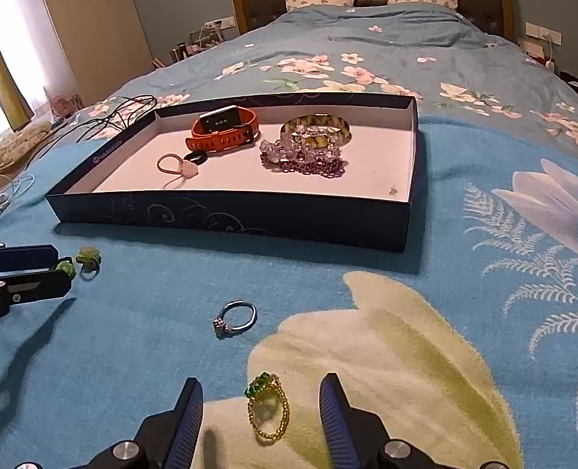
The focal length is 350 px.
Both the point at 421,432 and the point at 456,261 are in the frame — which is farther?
the point at 456,261

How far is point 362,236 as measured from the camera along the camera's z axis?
181 mm

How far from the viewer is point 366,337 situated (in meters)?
0.141

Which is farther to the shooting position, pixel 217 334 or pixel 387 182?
pixel 387 182

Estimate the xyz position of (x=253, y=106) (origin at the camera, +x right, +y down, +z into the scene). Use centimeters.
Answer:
(-3.4, -13.8, 34.9)

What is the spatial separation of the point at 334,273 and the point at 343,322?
30mm

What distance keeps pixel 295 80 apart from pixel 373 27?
1216 mm

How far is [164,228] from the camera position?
0.754 ft

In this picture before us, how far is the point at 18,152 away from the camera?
5.436 ft

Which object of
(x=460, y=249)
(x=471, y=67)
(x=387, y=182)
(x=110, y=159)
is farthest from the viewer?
(x=471, y=67)

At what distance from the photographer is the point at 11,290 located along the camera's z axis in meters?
0.149

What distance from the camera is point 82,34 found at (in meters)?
1.919

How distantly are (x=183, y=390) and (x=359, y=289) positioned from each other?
9.7cm

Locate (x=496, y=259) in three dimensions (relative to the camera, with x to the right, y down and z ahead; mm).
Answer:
(116, 9, 167)

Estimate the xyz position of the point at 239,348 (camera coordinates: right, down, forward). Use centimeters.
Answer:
(-2.2, 5.1, 14.6)

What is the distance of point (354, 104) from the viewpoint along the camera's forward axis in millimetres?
313

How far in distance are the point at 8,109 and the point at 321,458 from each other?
110.23 inches

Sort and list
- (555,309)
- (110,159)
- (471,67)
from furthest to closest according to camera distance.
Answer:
(471,67)
(110,159)
(555,309)

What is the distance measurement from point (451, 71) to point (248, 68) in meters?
0.570

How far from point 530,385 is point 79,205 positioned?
0.319 metres

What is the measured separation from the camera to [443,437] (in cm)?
10.1

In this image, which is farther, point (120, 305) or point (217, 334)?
point (120, 305)

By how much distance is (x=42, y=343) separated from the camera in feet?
0.535
